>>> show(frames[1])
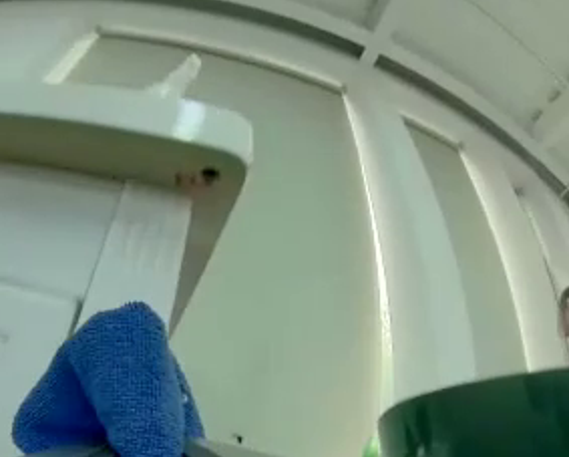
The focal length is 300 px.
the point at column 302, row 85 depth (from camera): 2.00 metres
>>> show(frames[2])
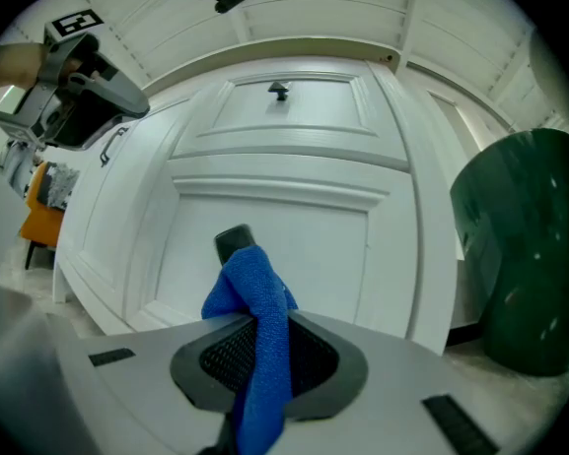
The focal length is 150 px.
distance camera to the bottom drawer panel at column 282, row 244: 0.12 metres
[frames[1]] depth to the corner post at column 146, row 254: 0.17 metres
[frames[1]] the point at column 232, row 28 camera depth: 1.91 metres
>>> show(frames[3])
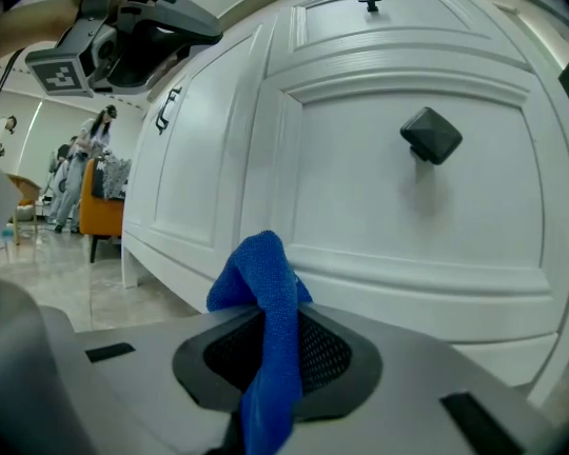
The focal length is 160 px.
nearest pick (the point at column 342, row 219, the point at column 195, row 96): the point at column 342, row 219
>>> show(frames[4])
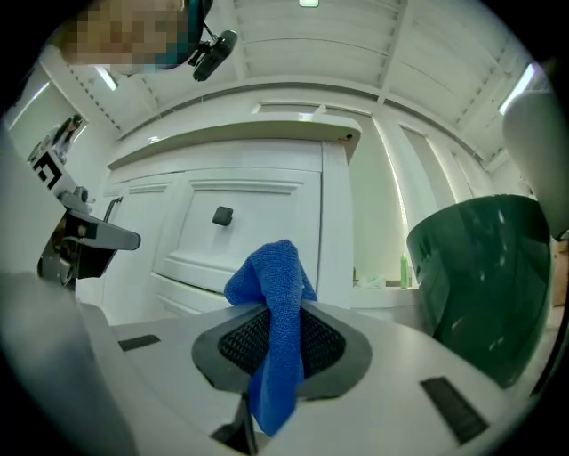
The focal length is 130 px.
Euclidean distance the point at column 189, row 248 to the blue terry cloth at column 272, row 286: 0.19 metres
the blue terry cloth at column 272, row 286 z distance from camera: 0.09 metres
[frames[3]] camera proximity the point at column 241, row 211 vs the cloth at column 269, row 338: the cloth at column 269, row 338
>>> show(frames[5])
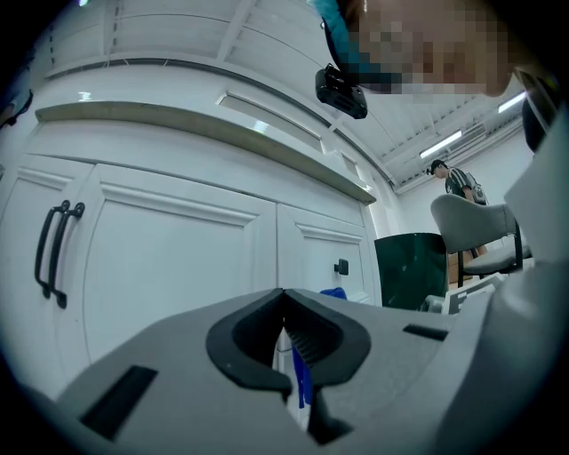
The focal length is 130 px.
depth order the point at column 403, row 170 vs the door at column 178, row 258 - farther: the point at column 403, row 170
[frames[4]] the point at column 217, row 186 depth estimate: 0.23 metres
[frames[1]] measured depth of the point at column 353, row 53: 2.23 metres
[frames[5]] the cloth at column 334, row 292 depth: 0.13 metres
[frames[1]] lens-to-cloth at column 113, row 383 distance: 0.07 metres
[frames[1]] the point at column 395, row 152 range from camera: 1.66 metres
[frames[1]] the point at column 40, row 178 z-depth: 0.17 metres
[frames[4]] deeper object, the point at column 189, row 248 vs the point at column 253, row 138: the point at column 253, row 138
